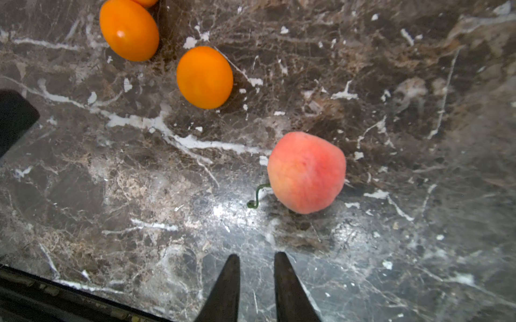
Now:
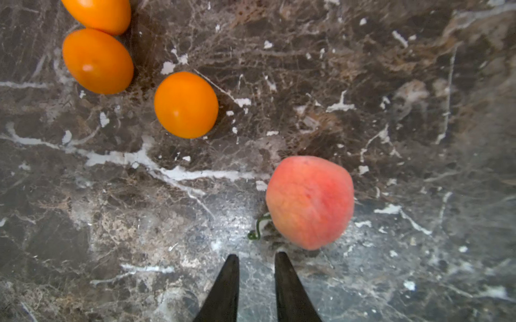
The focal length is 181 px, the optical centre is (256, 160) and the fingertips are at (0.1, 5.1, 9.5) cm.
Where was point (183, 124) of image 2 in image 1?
[201, 95]
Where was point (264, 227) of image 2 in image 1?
[262, 198]
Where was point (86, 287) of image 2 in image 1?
[98, 236]
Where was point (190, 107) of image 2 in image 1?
[208, 80]
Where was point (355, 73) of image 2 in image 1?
[362, 65]
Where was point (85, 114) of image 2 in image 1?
[111, 78]
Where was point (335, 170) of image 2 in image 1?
[331, 147]
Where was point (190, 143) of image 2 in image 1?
[204, 115]
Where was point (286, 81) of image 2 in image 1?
[297, 66]
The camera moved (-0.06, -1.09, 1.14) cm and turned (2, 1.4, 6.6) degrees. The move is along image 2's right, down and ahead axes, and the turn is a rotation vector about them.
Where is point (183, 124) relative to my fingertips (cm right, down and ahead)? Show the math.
Match in image 1: (201, 95)
Lens distortion: small, but non-square pixels can throw off triangulation
Depth by eye ≈ 9.3 cm
Right of the camera ≈ -3.8 cm
Down from the camera ≈ -1.7 cm
From the fingertips = (right, down, depth) - fingertips = (-3.8, -1.7, 9.3) - (0.1, 5.1, 9.5) = (-3.9, -6.8, -0.2) cm
Between the fingers? no
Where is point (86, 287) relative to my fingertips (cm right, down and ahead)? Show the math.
Match in image 1: (98, 236)
Lens distortion: small, but non-square pixels can throw off triangulation
Depth by eye ≈ 15.5 cm
Right of the camera ≈ -14.7 cm
Down from the camera ≈ 10.2 cm
From the fingertips = (right, down, depth) - fingertips = (-14.7, 10.2, 15.5) - (0.1, 5.1, 9.5) = (-14.8, 5.1, 6.0) cm
Between the fingers? no
